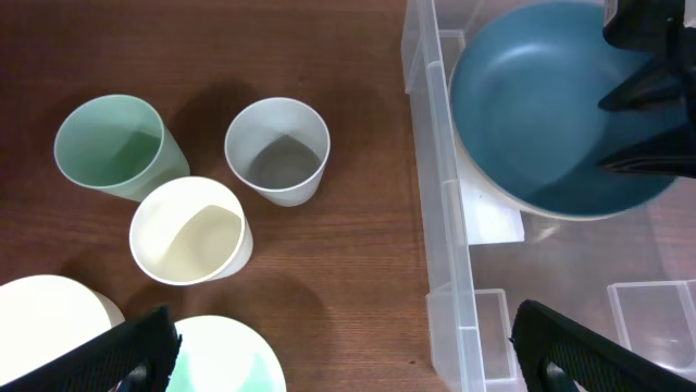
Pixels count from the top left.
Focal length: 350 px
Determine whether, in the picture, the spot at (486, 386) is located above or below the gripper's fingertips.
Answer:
below
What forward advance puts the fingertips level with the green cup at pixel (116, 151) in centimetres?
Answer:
22
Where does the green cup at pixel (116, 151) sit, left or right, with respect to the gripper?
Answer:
left
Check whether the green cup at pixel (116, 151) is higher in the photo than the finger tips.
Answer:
yes
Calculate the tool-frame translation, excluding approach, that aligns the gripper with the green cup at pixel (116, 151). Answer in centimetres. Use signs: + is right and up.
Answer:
(-20, -3)
